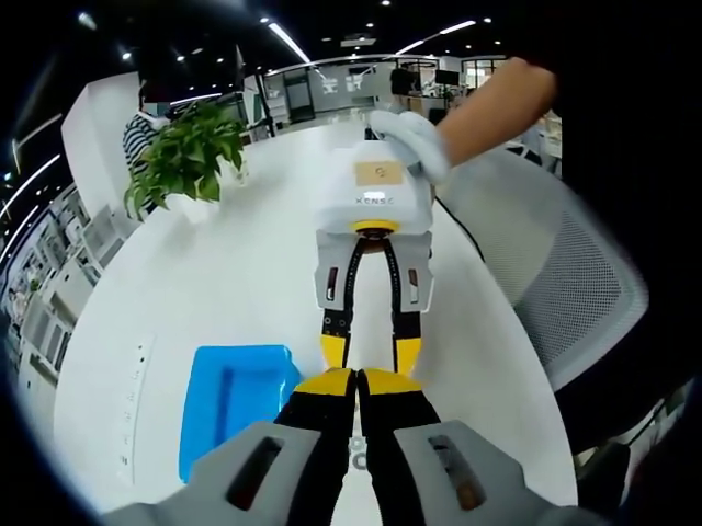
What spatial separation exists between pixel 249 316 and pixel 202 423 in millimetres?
173

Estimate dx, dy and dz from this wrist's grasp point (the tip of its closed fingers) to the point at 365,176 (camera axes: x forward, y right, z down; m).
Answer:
(0.000, 0.002, -0.104)

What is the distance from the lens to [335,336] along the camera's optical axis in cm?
18.1

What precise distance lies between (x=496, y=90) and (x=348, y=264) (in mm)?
259

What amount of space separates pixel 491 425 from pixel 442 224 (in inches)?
13.74

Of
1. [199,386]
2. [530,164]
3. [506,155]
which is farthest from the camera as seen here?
[506,155]

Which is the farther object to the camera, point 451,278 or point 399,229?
point 451,278

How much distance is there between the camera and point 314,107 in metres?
4.875

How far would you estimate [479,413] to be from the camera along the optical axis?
0.175 m

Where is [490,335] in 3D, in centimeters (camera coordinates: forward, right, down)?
(23.9, 16.5, 8.8)

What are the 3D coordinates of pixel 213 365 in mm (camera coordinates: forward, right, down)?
(220, -171, 122)

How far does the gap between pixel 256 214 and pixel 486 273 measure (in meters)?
0.522

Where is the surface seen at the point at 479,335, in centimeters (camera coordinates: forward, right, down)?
(24.3, 15.0, 8.8)

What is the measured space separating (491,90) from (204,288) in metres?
0.531

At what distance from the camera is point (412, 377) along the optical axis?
0.221 m

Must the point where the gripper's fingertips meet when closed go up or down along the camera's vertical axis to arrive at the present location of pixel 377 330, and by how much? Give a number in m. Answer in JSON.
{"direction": "down", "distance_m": 0.022}

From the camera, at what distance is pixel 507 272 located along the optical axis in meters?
0.310

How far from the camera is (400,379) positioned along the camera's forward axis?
0.091 m

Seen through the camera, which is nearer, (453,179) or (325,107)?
(453,179)

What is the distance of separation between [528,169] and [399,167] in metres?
0.324

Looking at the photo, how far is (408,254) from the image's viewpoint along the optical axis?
177 mm

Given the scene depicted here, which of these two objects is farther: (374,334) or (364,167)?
(374,334)

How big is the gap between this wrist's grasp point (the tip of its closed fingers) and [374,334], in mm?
155

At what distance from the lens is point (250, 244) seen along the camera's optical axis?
0.439m

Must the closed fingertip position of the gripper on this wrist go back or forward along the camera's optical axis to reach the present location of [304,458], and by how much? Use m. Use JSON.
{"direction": "back", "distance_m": 0.073}

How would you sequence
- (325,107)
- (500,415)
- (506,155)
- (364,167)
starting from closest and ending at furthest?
(364,167) → (500,415) → (506,155) → (325,107)

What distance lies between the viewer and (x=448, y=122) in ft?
0.666
